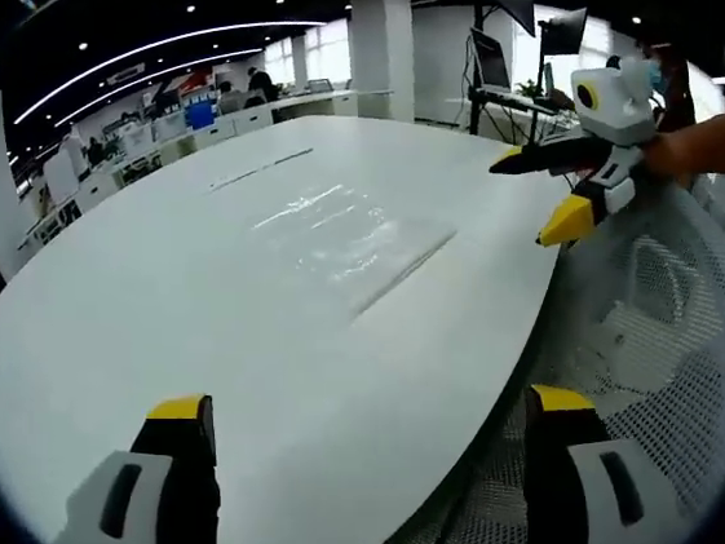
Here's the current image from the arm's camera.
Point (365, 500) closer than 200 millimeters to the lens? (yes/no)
Yes.
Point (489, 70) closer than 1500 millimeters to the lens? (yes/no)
Yes.
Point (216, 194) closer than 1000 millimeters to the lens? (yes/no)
Yes.
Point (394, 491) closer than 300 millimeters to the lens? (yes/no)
Yes.
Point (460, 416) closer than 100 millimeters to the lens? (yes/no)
No.
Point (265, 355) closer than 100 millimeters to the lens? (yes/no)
No.
